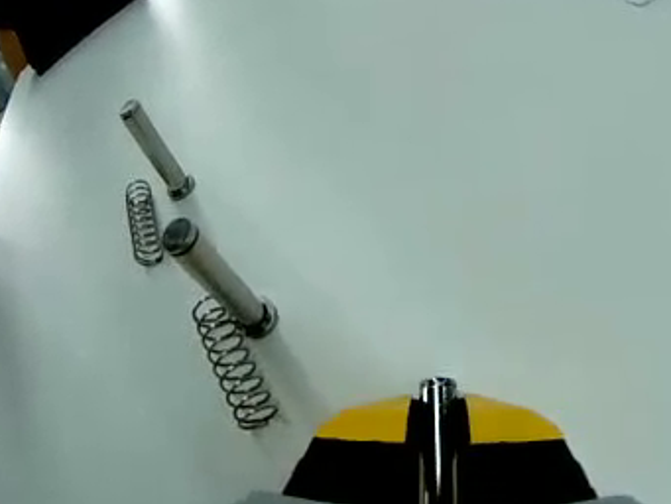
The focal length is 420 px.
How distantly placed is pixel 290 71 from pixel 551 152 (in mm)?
173

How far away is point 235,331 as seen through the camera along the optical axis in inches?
6.22

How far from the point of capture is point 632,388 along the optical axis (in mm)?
105

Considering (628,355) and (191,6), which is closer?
(628,355)

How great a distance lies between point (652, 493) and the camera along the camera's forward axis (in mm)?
85

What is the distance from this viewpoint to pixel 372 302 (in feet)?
0.50

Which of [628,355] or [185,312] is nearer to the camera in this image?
[628,355]

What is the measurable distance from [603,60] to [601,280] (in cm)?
15.7

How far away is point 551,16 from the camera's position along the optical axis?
0.23m

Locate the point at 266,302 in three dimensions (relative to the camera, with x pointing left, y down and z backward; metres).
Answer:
(0.027, 0.019, -0.159)

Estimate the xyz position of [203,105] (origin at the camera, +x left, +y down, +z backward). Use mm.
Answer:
(93, -94, -260)

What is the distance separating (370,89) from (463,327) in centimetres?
14.7

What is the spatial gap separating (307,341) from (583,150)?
0.15 meters

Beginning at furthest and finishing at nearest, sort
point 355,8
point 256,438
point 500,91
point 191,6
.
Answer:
point 191,6, point 355,8, point 500,91, point 256,438

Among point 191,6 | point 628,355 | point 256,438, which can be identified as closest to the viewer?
point 628,355

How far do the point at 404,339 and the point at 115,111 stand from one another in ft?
0.99

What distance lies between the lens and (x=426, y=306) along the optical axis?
0.474ft

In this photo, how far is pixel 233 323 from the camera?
16.0cm

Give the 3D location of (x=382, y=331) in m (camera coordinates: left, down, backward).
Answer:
(-0.016, 0.028, -0.144)

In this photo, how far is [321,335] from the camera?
0.490 ft

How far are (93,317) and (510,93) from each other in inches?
9.74

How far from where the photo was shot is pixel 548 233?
0.14m

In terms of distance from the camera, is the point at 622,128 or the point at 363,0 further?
the point at 363,0
